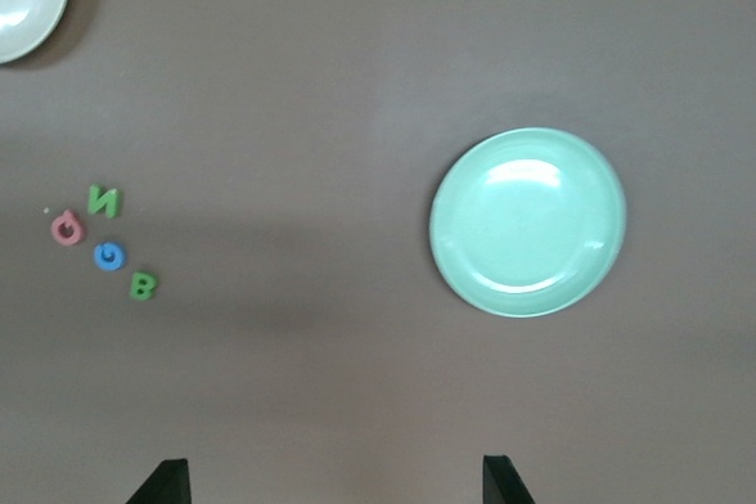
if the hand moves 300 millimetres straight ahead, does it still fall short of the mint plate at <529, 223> yes
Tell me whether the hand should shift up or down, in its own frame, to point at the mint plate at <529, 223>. up
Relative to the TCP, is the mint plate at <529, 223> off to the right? yes
